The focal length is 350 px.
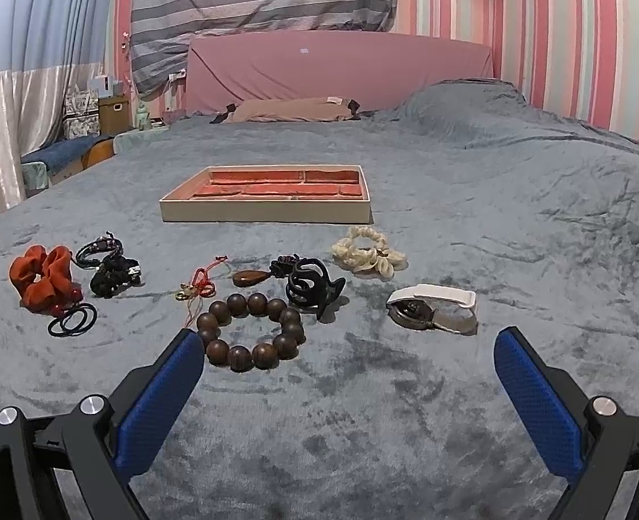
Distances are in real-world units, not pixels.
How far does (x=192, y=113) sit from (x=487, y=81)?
183.3 centimetres

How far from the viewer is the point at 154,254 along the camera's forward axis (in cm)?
42.7

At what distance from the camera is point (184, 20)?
5.811 feet

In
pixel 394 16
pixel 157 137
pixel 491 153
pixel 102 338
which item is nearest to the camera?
pixel 102 338

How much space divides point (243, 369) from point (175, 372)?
0.174 m

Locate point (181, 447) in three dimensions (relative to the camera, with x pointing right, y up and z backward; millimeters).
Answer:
(-89, -119, -188)

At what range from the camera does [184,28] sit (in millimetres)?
1813

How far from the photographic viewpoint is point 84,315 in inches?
12.11

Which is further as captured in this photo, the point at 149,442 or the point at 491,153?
the point at 491,153

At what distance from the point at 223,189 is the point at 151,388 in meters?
0.641

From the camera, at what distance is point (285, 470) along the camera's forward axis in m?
0.180

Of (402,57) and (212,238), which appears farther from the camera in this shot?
(402,57)

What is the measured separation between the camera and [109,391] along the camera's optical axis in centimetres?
21.9

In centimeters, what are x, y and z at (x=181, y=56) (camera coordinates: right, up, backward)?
(-93.6, 131.0, -191.1)

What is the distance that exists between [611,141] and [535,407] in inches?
32.98

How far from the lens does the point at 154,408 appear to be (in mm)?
79

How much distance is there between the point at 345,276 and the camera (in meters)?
0.386

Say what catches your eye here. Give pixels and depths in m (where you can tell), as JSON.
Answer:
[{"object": "brown bead bracelet", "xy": [250, 339]}, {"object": "cream scrunchie", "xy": [369, 257], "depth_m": 0.382}, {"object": "white-strap watch", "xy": [430, 309], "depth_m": 0.330}, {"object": "cream tray", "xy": [266, 212], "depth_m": 0.511}, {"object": "orange scrunchie", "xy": [41, 280]}]
